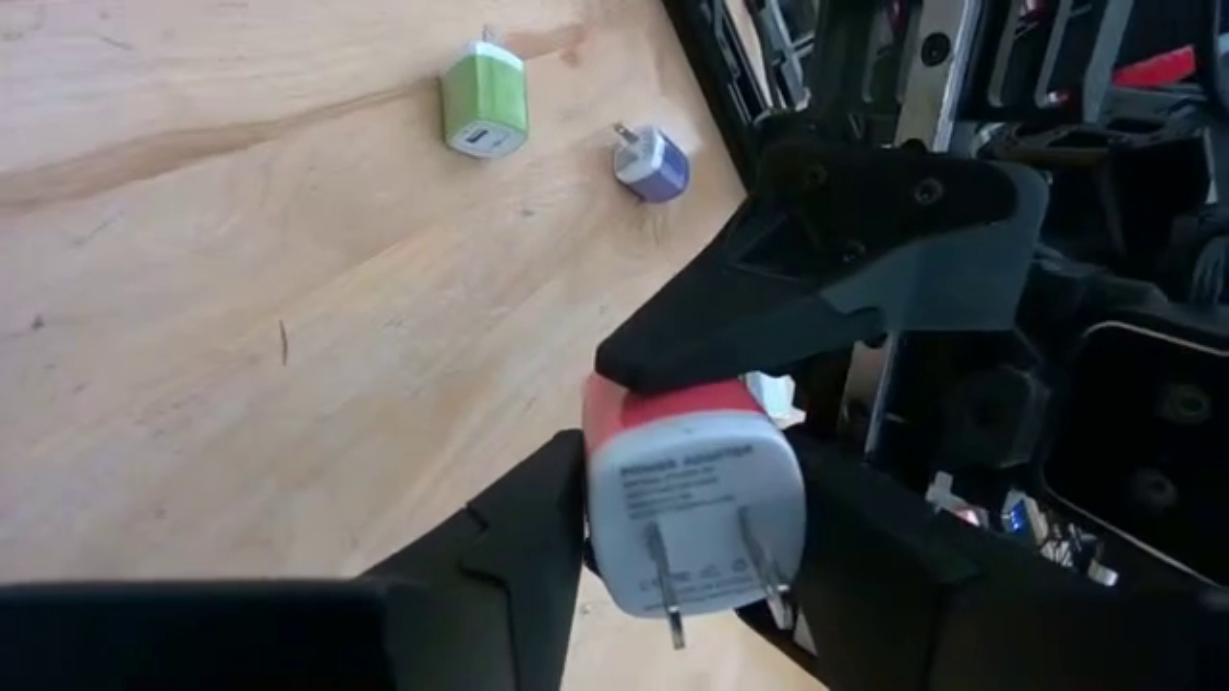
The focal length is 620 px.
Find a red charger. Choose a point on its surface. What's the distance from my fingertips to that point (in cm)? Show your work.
Where the fingertips would meet: at (676, 453), depth ≈ 10.9 cm
Red charger: at (690, 482), depth ≈ 8.5 cm
Ahead = object depth - fingertip depth = 8.5 - 10.9 = -2.4 cm
Right of the fingertips ≈ 0.0 cm
Down from the fingertips ≈ 0.0 cm
Straight-line distance = √(ahead² + right² + down²) = √((-2.4)² + 0.0² + 0.0²) = 2.4 cm
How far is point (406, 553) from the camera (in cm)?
6.4
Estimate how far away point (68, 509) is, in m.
0.140
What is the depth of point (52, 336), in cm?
14.5
